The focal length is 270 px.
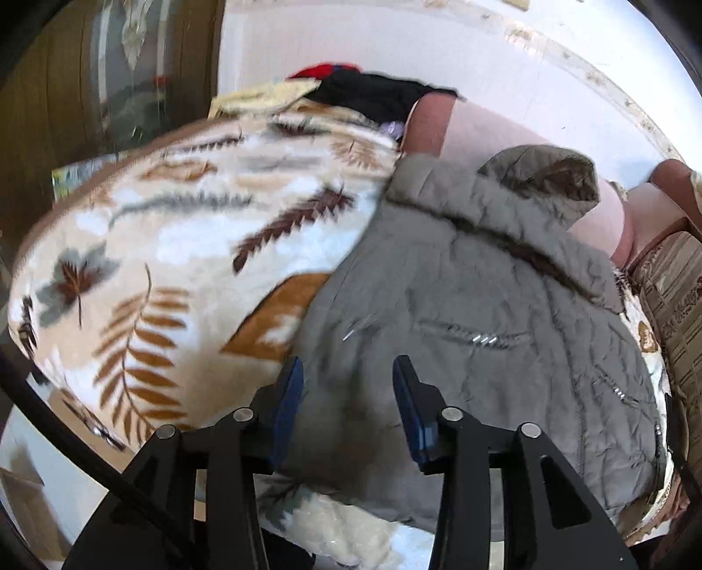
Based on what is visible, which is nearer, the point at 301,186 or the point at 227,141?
the point at 301,186

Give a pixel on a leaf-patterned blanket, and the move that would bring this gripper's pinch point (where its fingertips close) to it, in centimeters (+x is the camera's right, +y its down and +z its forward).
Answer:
(175, 262), offset (-18.4, -6.7, 11.3)

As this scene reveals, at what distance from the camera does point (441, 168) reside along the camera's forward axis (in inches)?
15.73

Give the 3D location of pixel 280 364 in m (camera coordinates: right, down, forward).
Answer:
(-0.052, 0.054, 0.195)

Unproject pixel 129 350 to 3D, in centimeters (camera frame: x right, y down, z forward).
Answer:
(-19.0, 5.0, 17.2)

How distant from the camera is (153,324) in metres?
0.193

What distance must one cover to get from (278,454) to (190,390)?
149 millimetres

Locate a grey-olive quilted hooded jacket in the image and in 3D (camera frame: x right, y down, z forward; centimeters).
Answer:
(474, 333), at (11.4, 3.7, 22.6)

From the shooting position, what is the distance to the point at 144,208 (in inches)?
11.55

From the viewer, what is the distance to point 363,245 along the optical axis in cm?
27.6

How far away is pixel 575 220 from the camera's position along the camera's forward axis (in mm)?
476

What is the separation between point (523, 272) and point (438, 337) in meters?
0.210

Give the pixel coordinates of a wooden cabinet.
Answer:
(66,109)

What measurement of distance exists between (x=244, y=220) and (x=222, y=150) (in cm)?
29.7

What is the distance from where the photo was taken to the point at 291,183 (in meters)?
0.355

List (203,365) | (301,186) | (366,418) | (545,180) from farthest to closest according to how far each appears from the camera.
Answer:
(545,180) > (301,186) > (203,365) > (366,418)

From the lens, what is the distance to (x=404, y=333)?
8.19 inches

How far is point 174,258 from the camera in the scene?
247 mm

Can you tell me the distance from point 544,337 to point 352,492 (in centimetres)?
24.9

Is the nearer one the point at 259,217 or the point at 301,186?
the point at 259,217
